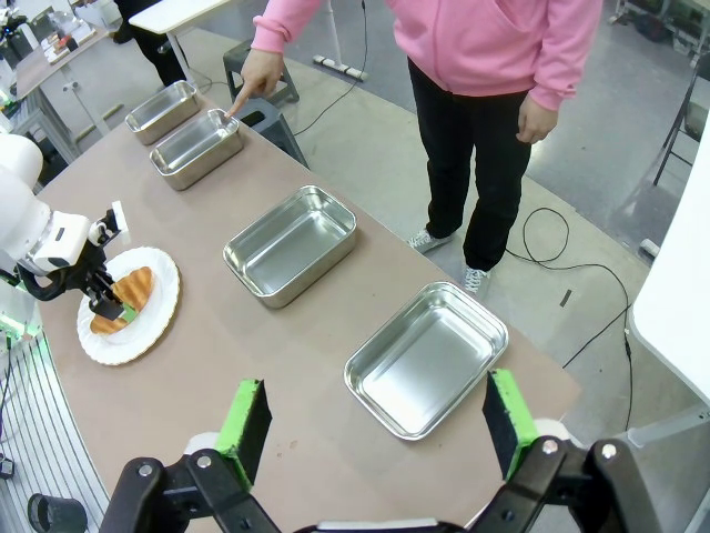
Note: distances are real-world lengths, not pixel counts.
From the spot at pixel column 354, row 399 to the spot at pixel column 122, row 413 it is 36 cm.
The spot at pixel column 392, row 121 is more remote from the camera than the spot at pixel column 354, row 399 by 166 cm.
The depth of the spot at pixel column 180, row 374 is 54 cm.
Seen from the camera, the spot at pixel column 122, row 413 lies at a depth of 52 cm.
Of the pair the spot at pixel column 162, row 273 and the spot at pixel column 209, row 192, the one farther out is the spot at pixel column 209, row 192.
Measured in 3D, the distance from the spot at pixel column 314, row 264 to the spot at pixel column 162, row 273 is 28 cm.
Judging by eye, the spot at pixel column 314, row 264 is 55 cm from the camera.
